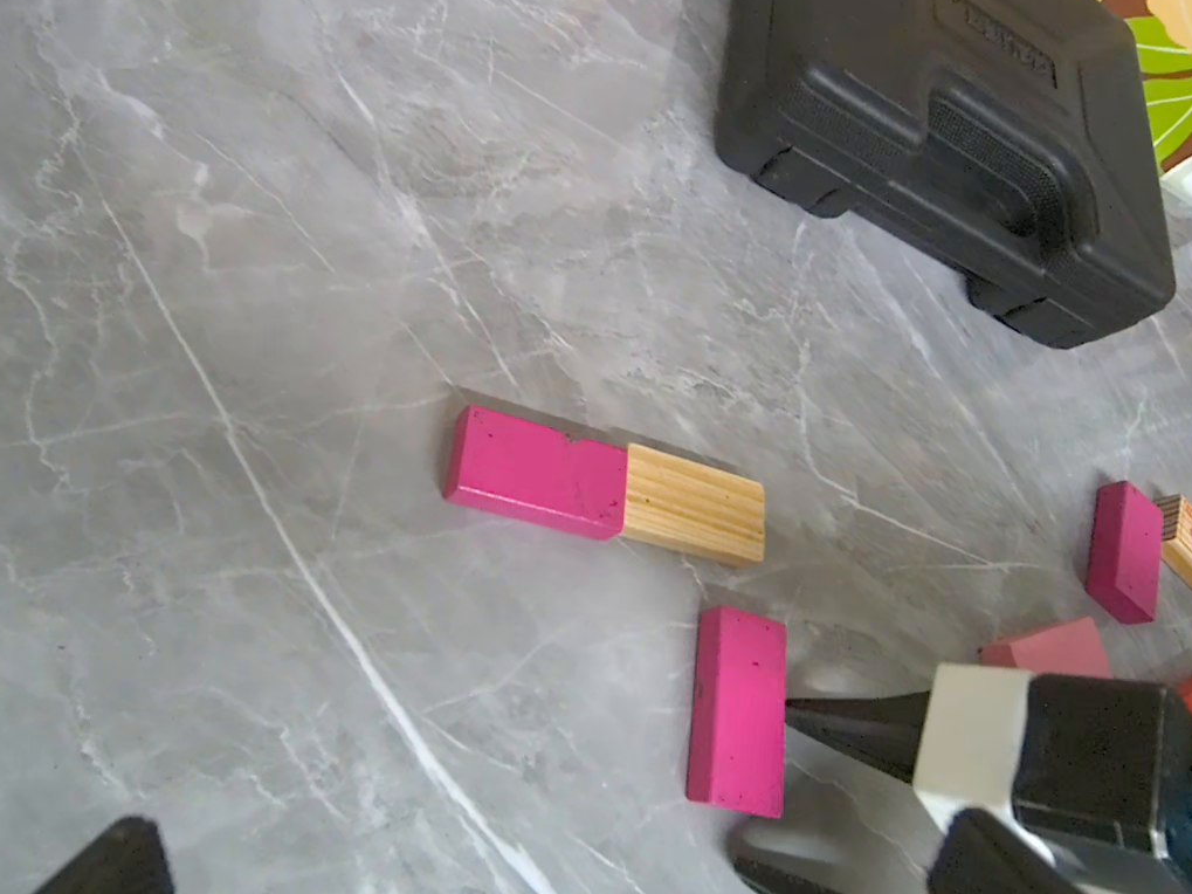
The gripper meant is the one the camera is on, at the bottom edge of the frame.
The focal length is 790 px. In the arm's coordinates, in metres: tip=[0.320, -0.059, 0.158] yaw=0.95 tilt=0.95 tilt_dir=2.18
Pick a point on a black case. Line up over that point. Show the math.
Black case: at (930, 96)
Spot straight below the gripper: (319, 815)
Gap right in the image: about 0.220 m
Gap up in the image: about 0.267 m
Image right, in the arm's axes = (cos(yaw), sin(yaw)) = (cos(0.95), sin(0.95)) = (0.582, 0.813)
Image up, in the arm's axes = (-sin(yaw), cos(yaw)) = (-0.813, 0.582)
Move = gap right * image right + gap up * image up = 0.220 * (0.582, 0.813) + 0.267 * (-0.813, 0.582) = (-0.089, 0.334) m
Goal = tip + move = (0.320, -0.059) + (-0.089, 0.334) = (0.231, 0.275) m
Length of the move = sqrt((-0.089)^2 + 0.334^2) = 0.346 m
Lined up to begin with (within 0.02 m)? 0.346 >= 0.02, so no
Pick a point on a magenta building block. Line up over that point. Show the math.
Magenta building block: at (1125, 530)
Spot straight below the gripper: (319, 815)
Gap right in the image: about 0.368 m
Gap up in the image: about 0.112 m
Image right, in the arm's axes = (cos(yaw), sin(yaw)) = (cos(0.95), sin(0.95)) = (0.582, 0.813)
Image up, in the arm's axes = (-sin(yaw), cos(yaw)) = (-0.813, 0.582)
Move = gap right * image right + gap up * image up = 0.368 * (0.582, 0.813) + 0.112 * (-0.813, 0.582) = (0.123, 0.364) m
Goal = tip + move = (0.320, -0.059) + (0.123, 0.364) = (0.443, 0.305) m
Length of the move = sqrt(0.123^2 + 0.364^2) = 0.384 m
Lined up to begin with (within 0.02 m)? 0.384 >= 0.02, so no
